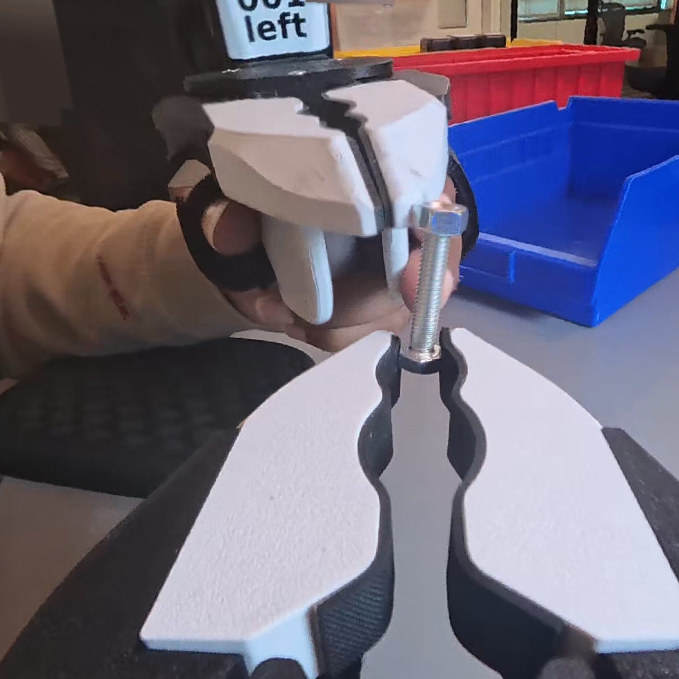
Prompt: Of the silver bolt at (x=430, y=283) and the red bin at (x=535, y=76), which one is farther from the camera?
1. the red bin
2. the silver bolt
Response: 1

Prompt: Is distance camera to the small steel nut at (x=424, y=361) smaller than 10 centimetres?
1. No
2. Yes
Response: 1

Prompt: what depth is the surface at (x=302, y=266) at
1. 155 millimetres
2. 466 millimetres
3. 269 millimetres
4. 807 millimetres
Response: 1

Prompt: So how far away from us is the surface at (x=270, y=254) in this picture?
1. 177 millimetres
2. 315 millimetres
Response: 1

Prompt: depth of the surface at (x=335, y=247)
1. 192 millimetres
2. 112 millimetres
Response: 1

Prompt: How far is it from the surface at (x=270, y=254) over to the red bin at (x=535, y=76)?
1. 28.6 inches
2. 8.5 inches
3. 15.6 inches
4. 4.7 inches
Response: 1

